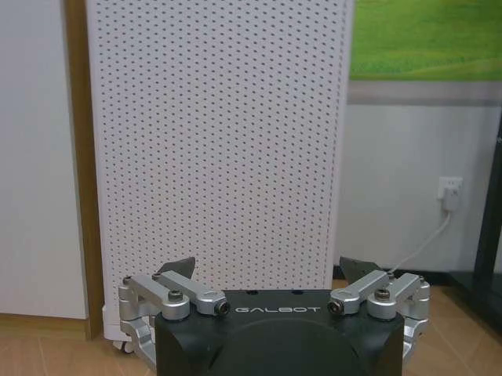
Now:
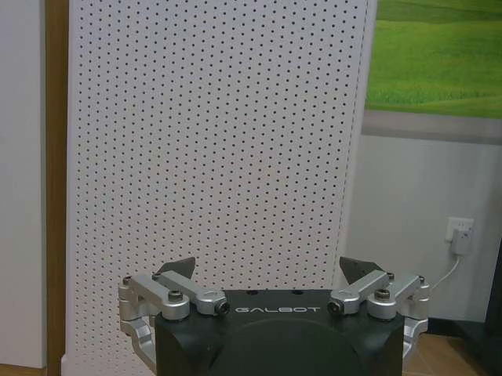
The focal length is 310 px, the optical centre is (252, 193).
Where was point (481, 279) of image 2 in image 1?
[471, 232]
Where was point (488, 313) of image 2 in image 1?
[476, 263]
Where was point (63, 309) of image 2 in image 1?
[98, 269]
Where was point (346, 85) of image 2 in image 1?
[331, 57]
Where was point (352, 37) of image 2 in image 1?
[334, 13]
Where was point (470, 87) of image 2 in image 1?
[455, 53]
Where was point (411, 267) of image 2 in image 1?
[406, 225]
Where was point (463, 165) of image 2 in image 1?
[451, 128]
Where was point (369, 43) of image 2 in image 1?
[350, 18]
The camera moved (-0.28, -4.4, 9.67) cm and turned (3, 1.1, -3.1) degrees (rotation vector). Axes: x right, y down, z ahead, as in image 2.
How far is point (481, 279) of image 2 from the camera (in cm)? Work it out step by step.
Same point in image 1: (471, 232)
Lens distortion: small
Without the rotation = (471, 232) rotated by (-3, -1.1, 3.1) degrees = (461, 260)
Disparity in x = 461 - 481 = -20 px
Pixels from centre = 461 - 252 = 209 px
Depth = (focal length · move right - pixels from centre · move ahead) / disparity = (310 · (-0.28) - 209 · 9.67) / (-20) = (-86.8 - 2021.03) / (-20) = -2107.83 / (-20) = 105.4 cm
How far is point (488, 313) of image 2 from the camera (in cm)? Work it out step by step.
Same point in image 1: (476, 263)
Lens distortion: small
Without the rotation = (476, 263) rotated by (-3, -1.1, 3.1) degrees = (466, 291)
Disparity in x = 466 - 488 = -22 px
Pixels from centre = 466 - 252 = 214 px
Depth = (focal length · move right - pixels from centre · move ahead) / disparity = (310 · (-0.28) - 214 · 9.67) / (-22) = (-86.8 - 2069.38) / (-22) = -2156.18 / (-22) = 98.0 cm
